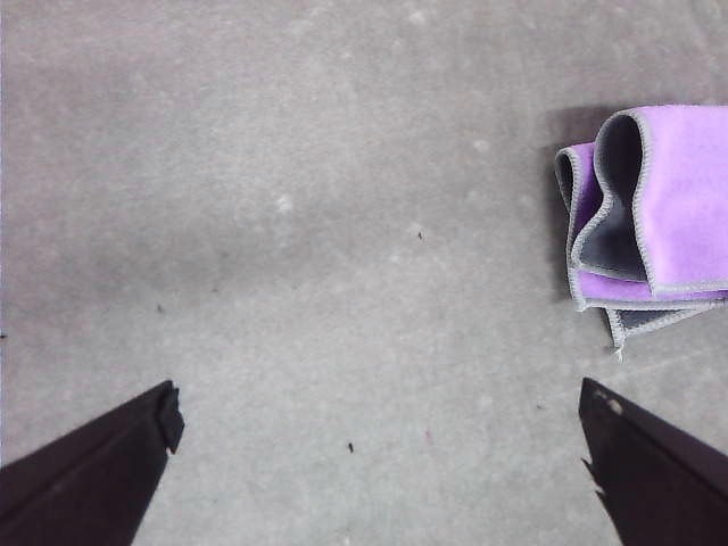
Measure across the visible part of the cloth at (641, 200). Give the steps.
True size ≈ 13.1 cm
Endpoints: (641, 107), (641, 331)
Size in pixels = 331 - 107 = 224 px
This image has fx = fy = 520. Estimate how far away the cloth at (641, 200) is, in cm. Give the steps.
Depth = focal length × true size / size in pixels = 520 × 13.1 / 224 = 30.4 cm
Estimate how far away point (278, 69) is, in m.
0.302
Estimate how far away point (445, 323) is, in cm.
30.1
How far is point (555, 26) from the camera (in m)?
0.344
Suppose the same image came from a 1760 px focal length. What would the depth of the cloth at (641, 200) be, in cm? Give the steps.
Depth = focal length × true size / size in pixels = 1760 × 13.1 / 224 = 102.9 cm
